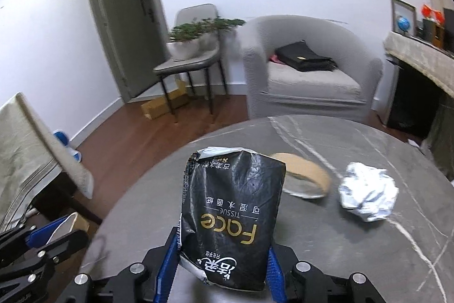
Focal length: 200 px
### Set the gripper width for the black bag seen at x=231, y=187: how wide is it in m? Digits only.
0.05

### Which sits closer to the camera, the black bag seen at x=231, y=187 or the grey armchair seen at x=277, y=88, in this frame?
black bag

